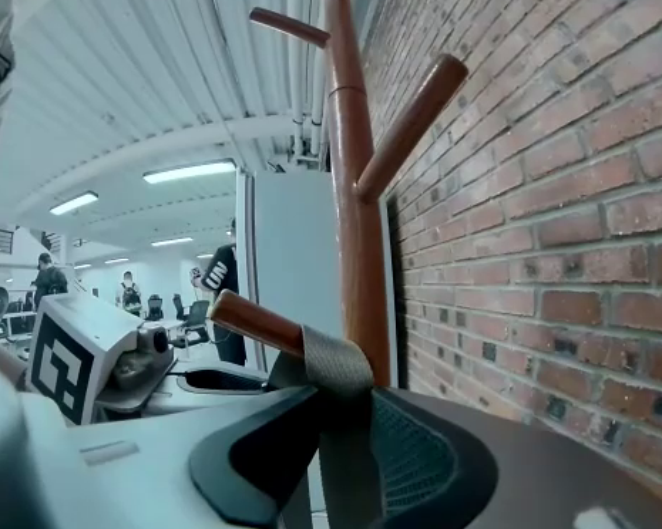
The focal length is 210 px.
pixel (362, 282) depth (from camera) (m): 0.134
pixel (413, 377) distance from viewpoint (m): 0.740
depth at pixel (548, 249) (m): 0.246
